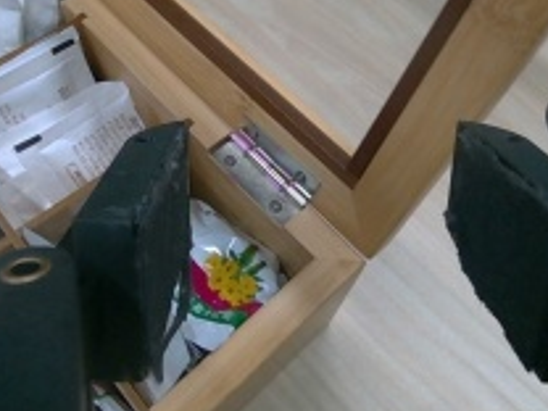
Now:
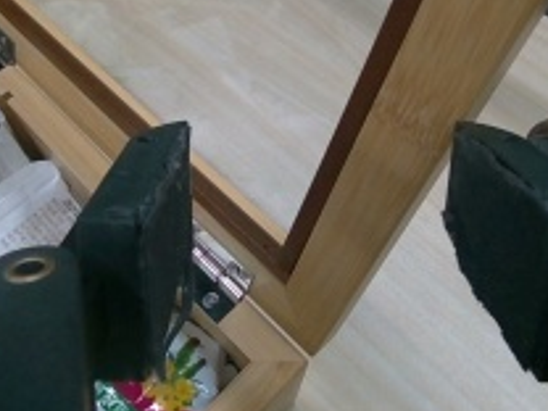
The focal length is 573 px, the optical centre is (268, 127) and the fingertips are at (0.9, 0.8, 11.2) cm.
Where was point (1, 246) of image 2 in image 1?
[72, 153]
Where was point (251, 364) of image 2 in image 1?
[315, 260]
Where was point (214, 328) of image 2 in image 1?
[277, 232]
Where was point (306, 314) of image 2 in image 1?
[370, 217]
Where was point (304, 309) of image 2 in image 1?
[368, 212]
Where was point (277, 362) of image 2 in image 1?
[339, 260]
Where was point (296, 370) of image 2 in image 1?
[356, 268]
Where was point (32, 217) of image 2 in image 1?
[101, 129]
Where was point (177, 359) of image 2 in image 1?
[240, 259]
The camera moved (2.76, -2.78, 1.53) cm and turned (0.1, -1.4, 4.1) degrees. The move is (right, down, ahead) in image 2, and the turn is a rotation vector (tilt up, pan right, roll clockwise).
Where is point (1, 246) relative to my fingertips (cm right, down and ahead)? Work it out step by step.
Same point in image 1: (72, 153)
Lens distortion: small
Without the rotation = (72, 153) rotated by (-0.1, 1.4, -4.1) degrees = (90, 167)
Disparity in x = 90 - 1 = 89 px
Pixels from centre = 90 - 268 = -178 px
Depth = (focal length * move right - pixels from centre * move ahead) / disparity = (573 * 2.76 - (-178) * 1.53) / 89 = (1581.48 - (-272.34)) / 89 = 1853.82 / 89 = 20.8 cm
Right of the camera = (x - centre x) * depth / focal length = (1 - 268) * 20.8 / 573 = -9.7 cm
Down from the camera = (y - centre y) * depth / focal length = (246 - 127) * 20.8 / 573 = 4.3 cm
From the fingertips = (right, down, depth) - fingertips = (-9.7, 4.3, 20.8) - (0.9, 0.8, 11.2) = (-10.6, 3.5, 9.6) cm
Between the fingers? no
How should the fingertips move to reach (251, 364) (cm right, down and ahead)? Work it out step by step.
Same point in image 1: (315, 260)
Lens distortion: small
Without the rotation = (315, 260) rotated by (-0.1, 1.4, -4.1) degrees = (339, 257)
Disparity in y = 257 - 364 = -107 px
Pixels from centre = 257 - 127 = 130 px
Depth = (focal length * move down - pixels from centre * move ahead) / disparity = (573 * (-2.78) - 130 * 1.53) / (-107) = (-1592.94 - 198.9) / (-107) = -1791.84 / (-107) = 16.7 cm
Right of the camera = (x - centre x) * depth / focal length = (251 - 268) * 16.7 / 573 = -0.5 cm
Down from the camera = (y - centre y) * depth / focal length = (364 - 127) * 16.7 / 573 = 6.9 cm
From the fingertips = (right, down, depth) - fingertips = (-0.5, 6.9, 16.7) - (0.9, 0.8, 11.2) = (-1.4, 6.1, 5.5) cm
Between the fingers? no
